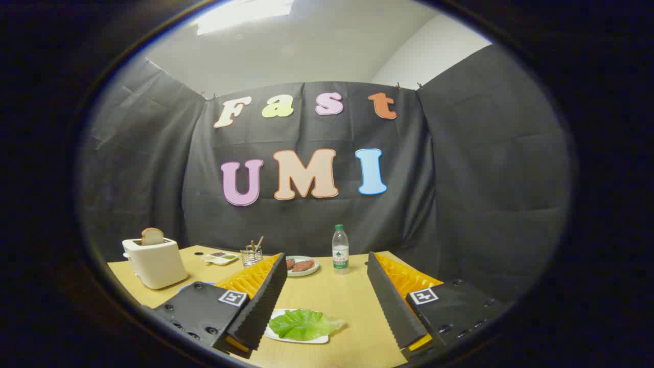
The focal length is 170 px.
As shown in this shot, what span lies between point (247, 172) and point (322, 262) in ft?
2.43

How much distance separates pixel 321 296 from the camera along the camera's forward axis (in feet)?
1.34

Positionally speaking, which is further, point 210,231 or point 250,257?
point 210,231

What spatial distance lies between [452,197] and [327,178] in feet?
2.56

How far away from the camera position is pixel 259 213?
91.8 centimetres

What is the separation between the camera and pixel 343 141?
100.3 cm

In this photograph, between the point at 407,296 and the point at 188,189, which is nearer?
the point at 407,296

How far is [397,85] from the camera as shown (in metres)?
1.08

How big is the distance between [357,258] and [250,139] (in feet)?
3.38

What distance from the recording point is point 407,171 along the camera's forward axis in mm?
946

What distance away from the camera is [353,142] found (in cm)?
100.4

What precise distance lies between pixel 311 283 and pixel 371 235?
495 mm

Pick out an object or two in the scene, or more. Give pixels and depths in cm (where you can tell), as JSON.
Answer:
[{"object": "white toaster", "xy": [155, 261]}, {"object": "green lettuce leaf", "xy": [304, 324]}, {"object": "clear water bottle", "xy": [340, 249]}, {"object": "table", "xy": [337, 291], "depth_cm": 43.6}, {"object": "small sauce dish", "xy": [220, 258], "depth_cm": 63.9}]

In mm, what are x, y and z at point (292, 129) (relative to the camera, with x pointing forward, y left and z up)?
(994, 255, 450)

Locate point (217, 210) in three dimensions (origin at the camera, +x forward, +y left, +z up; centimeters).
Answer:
(89.3, 73.5, -15.0)

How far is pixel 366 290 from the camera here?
42.8 centimetres

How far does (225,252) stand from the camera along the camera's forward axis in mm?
743

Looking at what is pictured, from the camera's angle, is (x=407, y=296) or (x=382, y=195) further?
(x=382, y=195)
